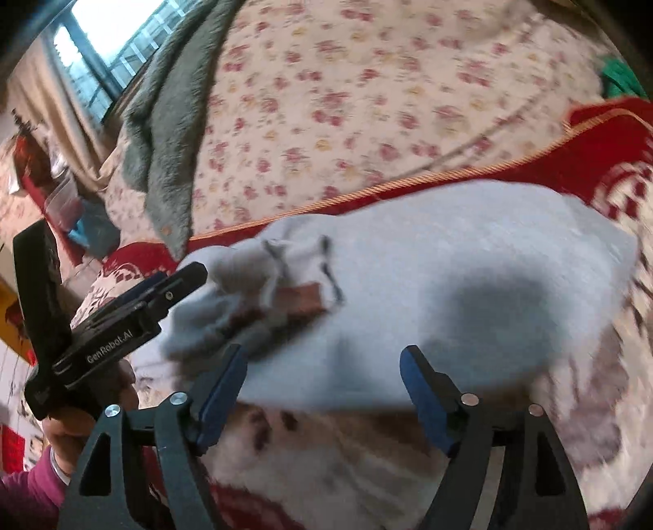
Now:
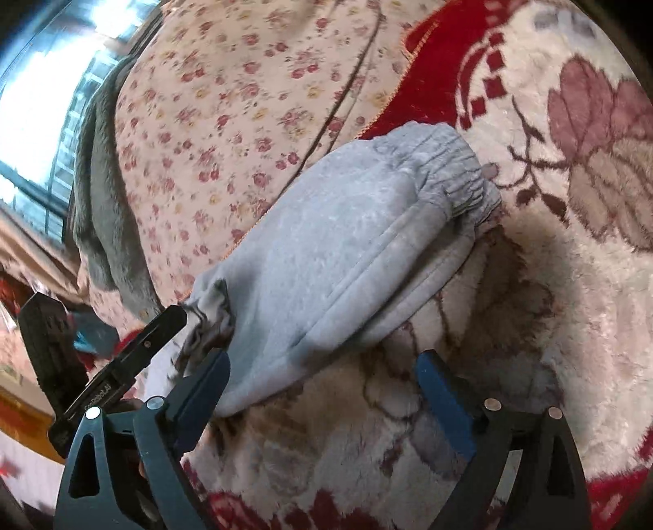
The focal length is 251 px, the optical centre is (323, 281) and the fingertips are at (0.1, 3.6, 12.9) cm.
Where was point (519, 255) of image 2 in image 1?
[620, 343]
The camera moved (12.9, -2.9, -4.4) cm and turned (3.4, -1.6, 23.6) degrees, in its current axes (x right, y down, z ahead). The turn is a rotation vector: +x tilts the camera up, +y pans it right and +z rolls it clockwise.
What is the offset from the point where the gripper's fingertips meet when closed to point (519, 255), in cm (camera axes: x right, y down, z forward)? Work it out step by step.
Same point in image 1: (620, 343)
Lens distortion: too large to triangulate
Depth: about 11.9 cm
Right of the camera: about 12.1 cm
Down from the camera: about -1.6 cm
Offset = (right, down, depth) - fingertips = (12.1, -1.6, 11.9) - (0.1, 3.6, 12.9) = (12.0, -5.2, -1.0) cm
Would closing now pinch that exact spot? no
